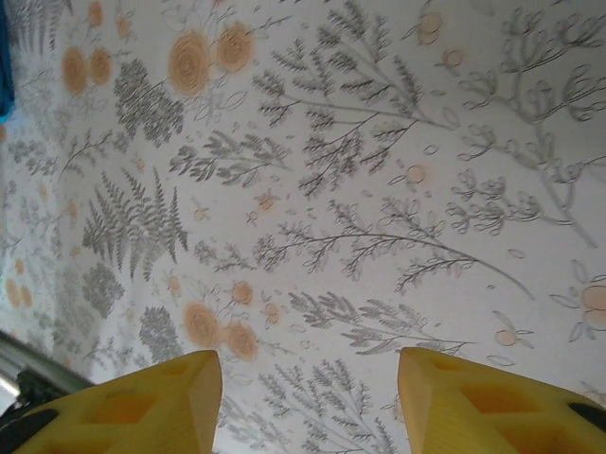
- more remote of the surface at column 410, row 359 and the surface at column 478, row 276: the surface at column 478, row 276
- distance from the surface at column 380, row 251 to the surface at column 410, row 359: 120 mm
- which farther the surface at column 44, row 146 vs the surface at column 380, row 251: the surface at column 44, row 146
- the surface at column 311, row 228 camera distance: 222 mm
